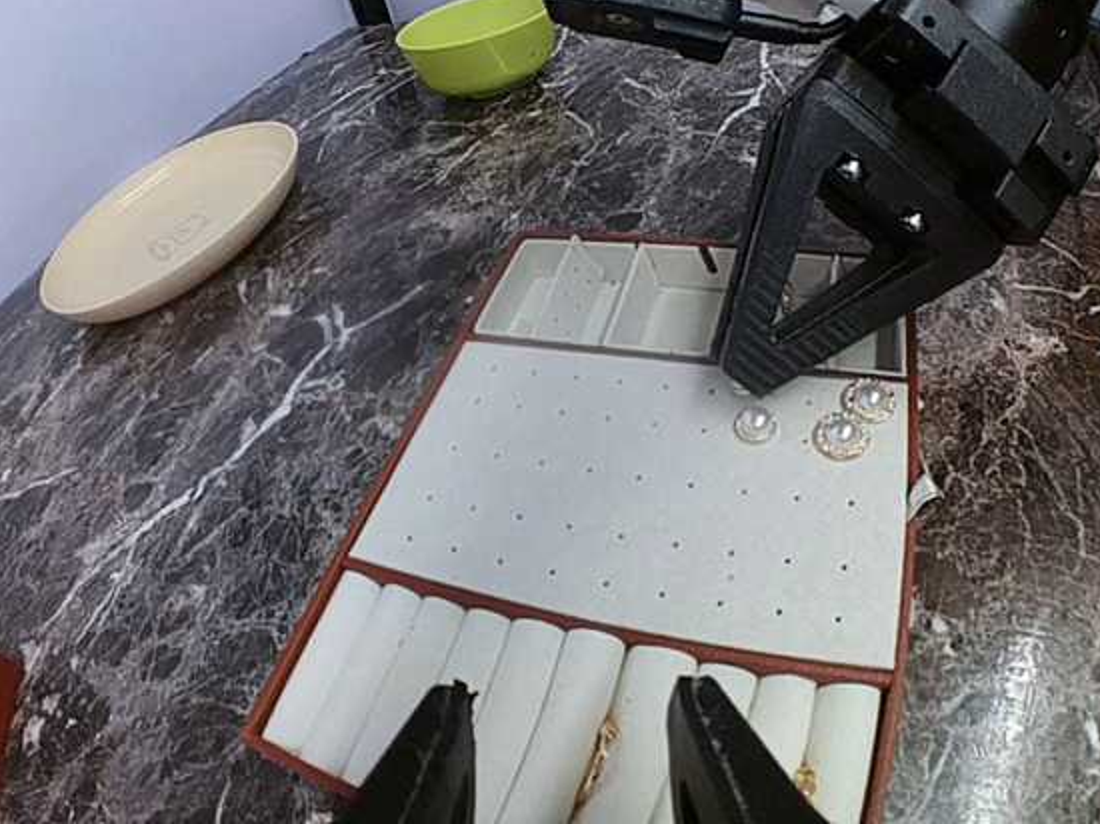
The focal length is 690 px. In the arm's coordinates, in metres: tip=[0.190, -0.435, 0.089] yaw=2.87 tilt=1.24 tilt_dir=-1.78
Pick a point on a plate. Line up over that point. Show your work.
Plate: at (185, 215)
Going straight down, the gripper lands at: (616, 774)
Offset right in the image ≈ -0.277 m
Offset up in the image ≈ 0.337 m
Image right, in the arm's axes = (cos(yaw), sin(yaw)) = (cos(2.87), sin(2.87)) = (-0.963, 0.268)
Image up, in the arm's axes = (-sin(yaw), cos(yaw)) = (-0.268, -0.963)
Move = offset right × image right + offset up × image up = -0.277 × (-0.963, 0.268) + 0.337 × (-0.268, -0.963) = (0.176, -0.399) m
Target = tip + move = (0.190, -0.435) + (0.176, -0.399) = (0.366, -0.834) m
Length of the move = √(0.176² + (-0.399)²) = 0.436 m
Lined up to begin with (within 0.02 m)? 0.436 ≥ 0.02, so no
